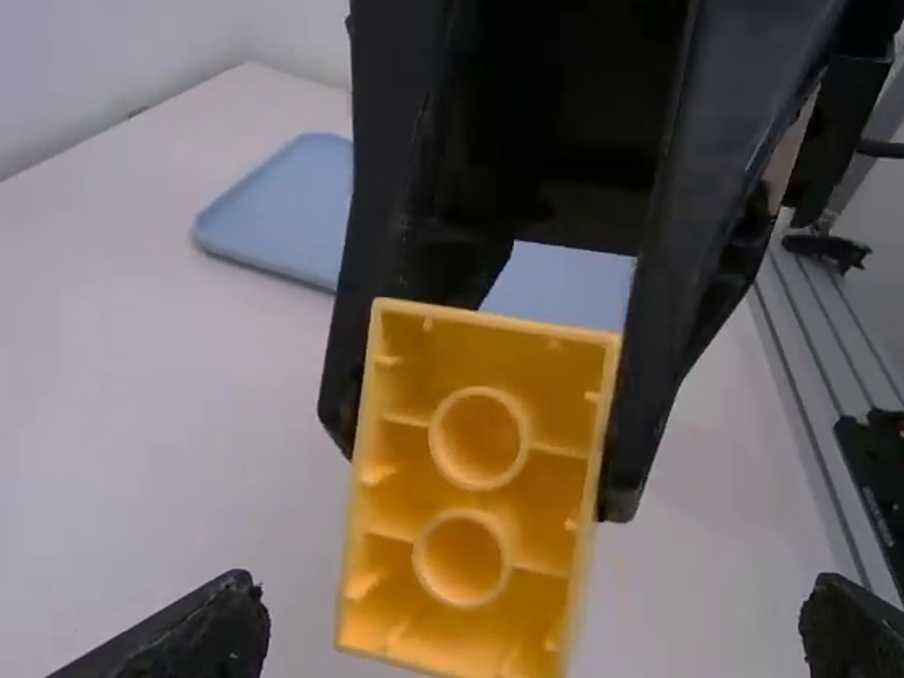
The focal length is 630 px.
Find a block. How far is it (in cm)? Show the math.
Pixel: (469, 500)
Endpoints: (350, 485), (593, 522)
Apparent span = sqrt((593 - 350)^2 + (522 - 485)^2) = 246 px
Physical span: about 3.1 cm
Distance from the camera = focal length * physical span / apparent span = 630 * 3.1 / 246 = 7.9 cm
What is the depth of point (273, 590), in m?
0.307
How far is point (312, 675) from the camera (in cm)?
28.4
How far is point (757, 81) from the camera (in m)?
0.079
